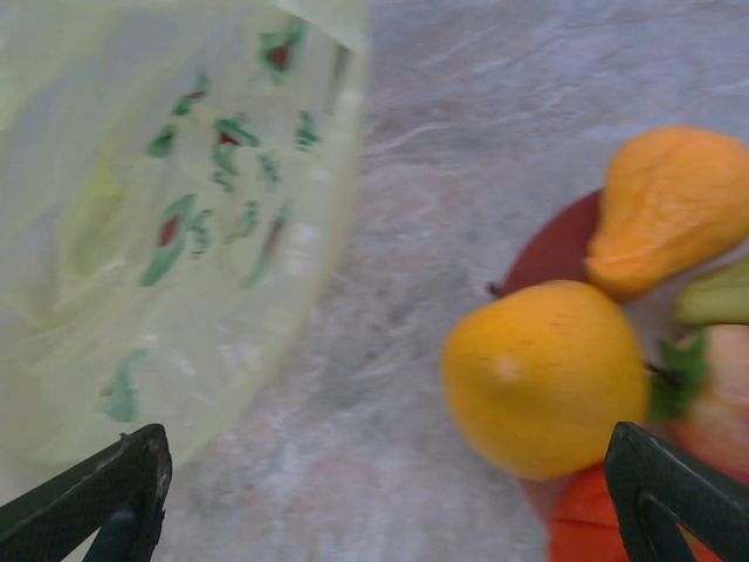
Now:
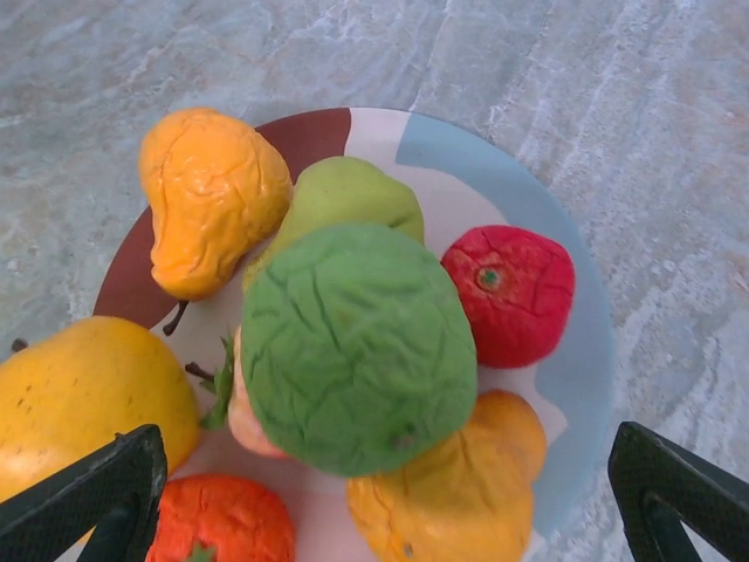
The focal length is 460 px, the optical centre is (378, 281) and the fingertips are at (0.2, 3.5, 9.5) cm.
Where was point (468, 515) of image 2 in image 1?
out of view
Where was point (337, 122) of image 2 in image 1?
out of view
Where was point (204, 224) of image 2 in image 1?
[678, 229]
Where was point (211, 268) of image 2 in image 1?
[657, 273]
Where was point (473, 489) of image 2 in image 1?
out of view
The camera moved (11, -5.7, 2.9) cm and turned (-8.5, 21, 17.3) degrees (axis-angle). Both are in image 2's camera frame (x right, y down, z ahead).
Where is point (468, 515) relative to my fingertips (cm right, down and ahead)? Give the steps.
Same point in image 1: out of view, so can't triangulate
Depth ~ 13.7 cm
Right of the camera = (x - centre x) * depth / focal length = (468 - 378) * 13.7 / 460 = 2.7 cm
Down from the camera = (y - centre y) * depth / focal length = (515 - 281) * 13.7 / 460 = 7.0 cm
From the fingertips = (right, down, depth) - fingertips = (2.7, 7.0, 13.7) - (0.2, 3.5, 9.5) = (2.5, 3.5, 4.2) cm
Between the fingers? no
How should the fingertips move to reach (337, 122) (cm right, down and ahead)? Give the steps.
Same point in image 1: out of view, so can't triangulate
Depth ~ 26.2 cm
Right of the camera = (x - centre x) * depth / focal length = (337 - 378) * 26.2 / 460 = -2.3 cm
Down from the camera = (y - centre y) * depth / focal length = (122 - 281) * 26.2 / 460 = -9.1 cm
From the fingertips = (right, down, depth) - fingertips = (-2.3, -9.1, 26.2) - (0.2, 3.5, 9.5) = (-2.5, -12.6, 16.7) cm
Between the fingers? no
